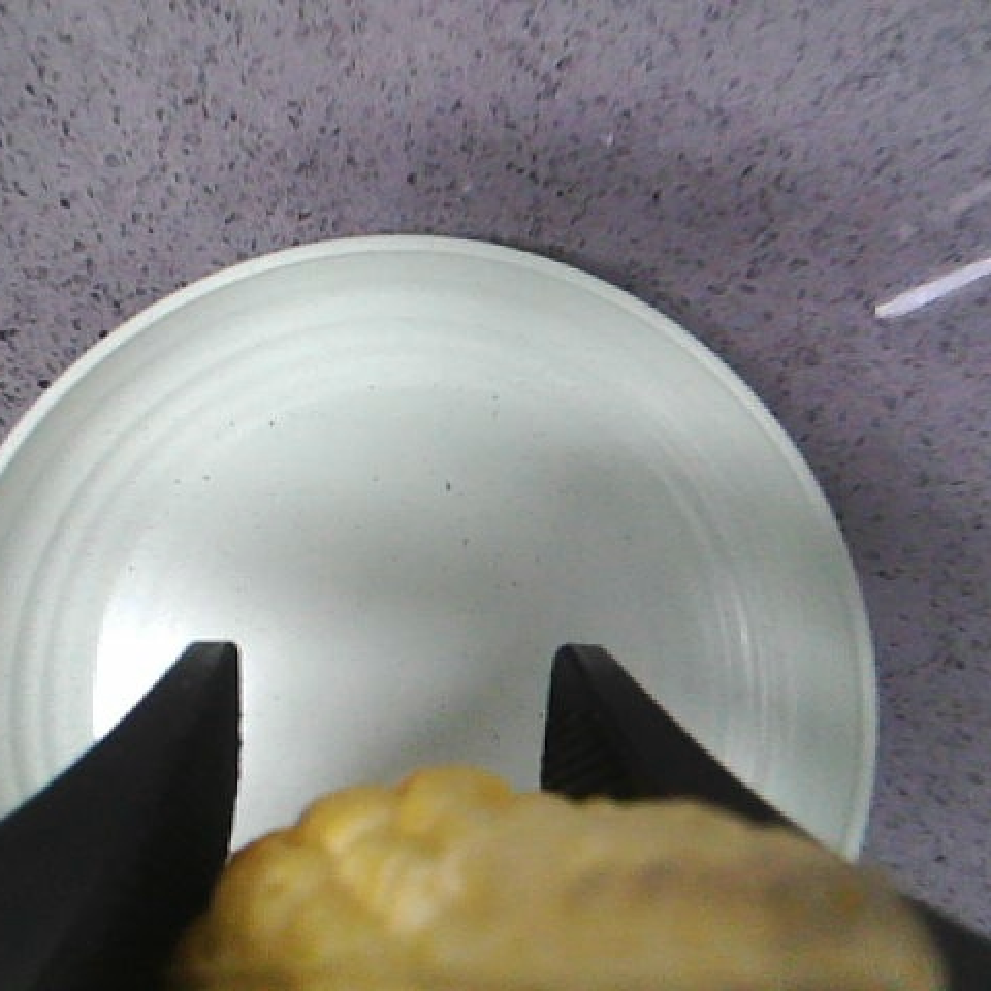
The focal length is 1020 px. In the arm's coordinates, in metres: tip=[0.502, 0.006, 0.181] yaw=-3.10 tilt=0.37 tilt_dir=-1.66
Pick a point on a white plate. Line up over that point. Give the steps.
White plate: pixel (397, 465)
Where the gripper would land: (405, 717)
Gap right in the image ≈ 0.006 m
Gap up in the image ≈ 0.029 m
Image right, in the arm's axes = (cos(yaw), sin(yaw)) = (cos(-3.10), sin(-3.10)) = (-0.999, -0.042)
Image up, in the arm's axes = (-sin(yaw), cos(yaw)) = (0.042, -0.999)
Move = gap right × image right + gap up × image up = 0.006 × (-0.999, -0.042) + 0.029 × (0.042, -0.999) = (-0.005, -0.029) m
Goal = tip + move = (0.502, 0.006) + (-0.005, -0.029) = (0.497, -0.023) m
Distance to move = √((-0.005)² + (-0.029)²) = 0.029 m
Lined up to begin with (within 0.02 m)? 0.029 ≥ 0.02, so no
